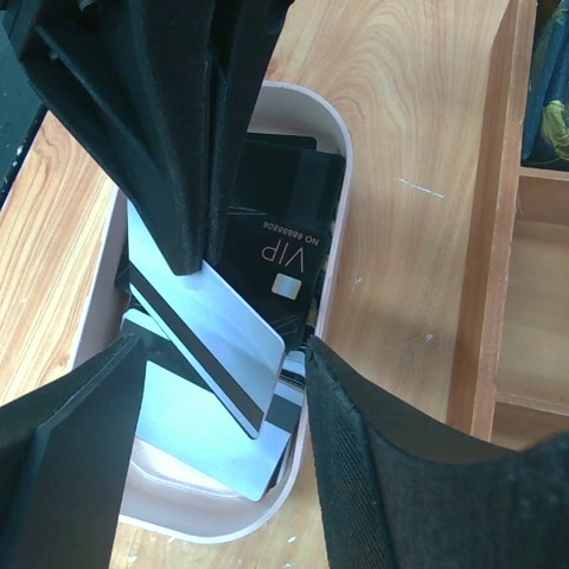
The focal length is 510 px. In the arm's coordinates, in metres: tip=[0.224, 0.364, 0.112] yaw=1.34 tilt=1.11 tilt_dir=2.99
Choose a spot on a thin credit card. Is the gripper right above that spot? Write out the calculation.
Thin credit card: pixel (228, 343)
Where the gripper would land: (228, 354)
Offset right in the image ≈ 0.000 m
Offset up in the image ≈ 0.004 m
Image right, in the arm's axes = (cos(yaw), sin(yaw)) = (cos(1.34), sin(1.34)) = (0.229, 0.973)
Image up, in the arm's axes = (-sin(yaw), cos(yaw)) = (-0.973, 0.229)
Move = offset right * image right + offset up * image up = 0.000 * (0.229, 0.973) + 0.004 * (-0.973, 0.229) = (-0.004, 0.001) m
New position = tip + move = (0.224, 0.364) + (-0.004, 0.001) = (0.220, 0.365) m
Length of the move = sqrt((-0.004)^2 + 0.001^2) = 0.004 m
Lined up (within 0.02 m)? 0.004 < 0.02, so yes
